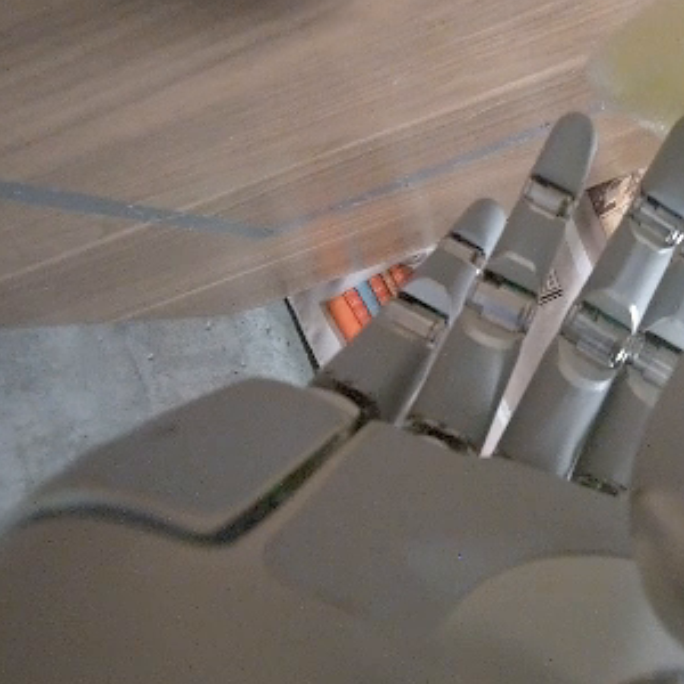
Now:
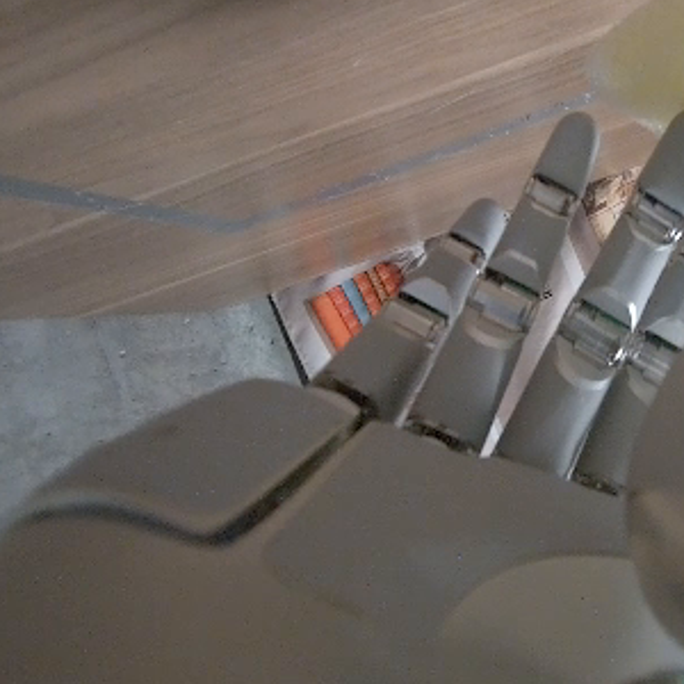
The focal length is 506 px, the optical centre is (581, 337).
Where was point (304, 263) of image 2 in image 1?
[321, 267]
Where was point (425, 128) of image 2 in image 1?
[451, 138]
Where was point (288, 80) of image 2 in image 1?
[333, 98]
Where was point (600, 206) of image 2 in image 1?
[610, 206]
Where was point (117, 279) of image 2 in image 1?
[150, 285]
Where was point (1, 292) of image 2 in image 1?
[44, 300]
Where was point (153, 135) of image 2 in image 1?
[206, 151]
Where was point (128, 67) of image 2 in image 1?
[194, 91]
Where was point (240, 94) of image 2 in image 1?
[288, 112]
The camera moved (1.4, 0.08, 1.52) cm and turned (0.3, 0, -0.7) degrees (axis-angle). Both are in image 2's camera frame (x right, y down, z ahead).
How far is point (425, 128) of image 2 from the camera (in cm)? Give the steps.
Same point in image 1: (451, 138)
Lens distortion: small, but non-square pixels can throw off triangulation
Depth by eye ~ 31.6 cm
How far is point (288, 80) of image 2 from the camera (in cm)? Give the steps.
Same point in image 1: (333, 98)
Lens distortion: small, but non-square pixels can throw off triangulation
Depth by eye ~ 22.3 cm
